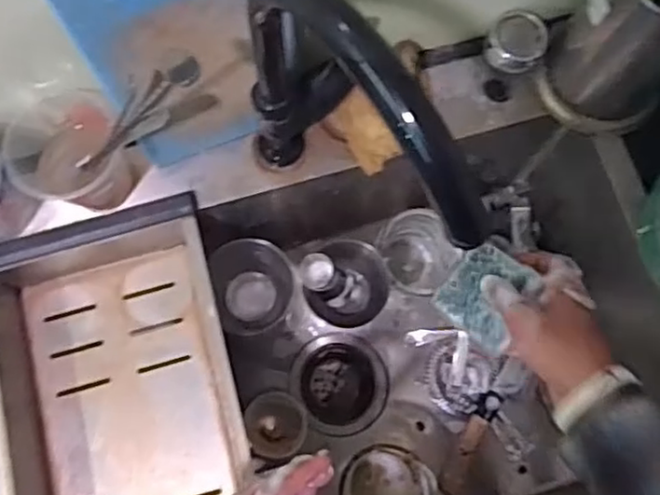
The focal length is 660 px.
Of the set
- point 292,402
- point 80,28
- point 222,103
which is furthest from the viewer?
point 292,402

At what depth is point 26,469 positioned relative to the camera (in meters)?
0.586

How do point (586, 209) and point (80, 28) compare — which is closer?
point (80, 28)

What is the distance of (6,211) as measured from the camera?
0.568 metres

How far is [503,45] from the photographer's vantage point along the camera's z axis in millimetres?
590

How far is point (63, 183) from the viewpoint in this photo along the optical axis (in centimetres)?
52.8

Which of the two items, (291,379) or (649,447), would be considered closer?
(649,447)

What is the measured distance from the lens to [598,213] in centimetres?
72.9

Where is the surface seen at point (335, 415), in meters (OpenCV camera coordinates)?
(0.004, 0.191, 0.789)

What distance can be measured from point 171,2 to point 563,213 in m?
0.504

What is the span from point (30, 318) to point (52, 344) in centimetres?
3.2

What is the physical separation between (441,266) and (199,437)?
337mm

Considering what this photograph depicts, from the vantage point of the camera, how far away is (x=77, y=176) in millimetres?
534

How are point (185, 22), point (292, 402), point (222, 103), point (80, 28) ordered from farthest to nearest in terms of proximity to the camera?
1. point (292, 402)
2. point (222, 103)
3. point (185, 22)
4. point (80, 28)

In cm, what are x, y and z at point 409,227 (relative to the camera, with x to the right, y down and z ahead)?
(9.0, -2.5, 76.4)

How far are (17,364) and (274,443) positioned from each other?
0.298 m

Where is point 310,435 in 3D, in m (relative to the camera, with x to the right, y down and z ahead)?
(-0.023, 0.207, 0.764)

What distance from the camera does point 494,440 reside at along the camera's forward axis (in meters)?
0.748

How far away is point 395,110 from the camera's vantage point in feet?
0.885

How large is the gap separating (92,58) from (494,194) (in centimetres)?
50.4

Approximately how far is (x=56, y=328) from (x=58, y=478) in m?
0.129

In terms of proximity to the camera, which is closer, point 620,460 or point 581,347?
point 620,460

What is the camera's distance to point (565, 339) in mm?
494
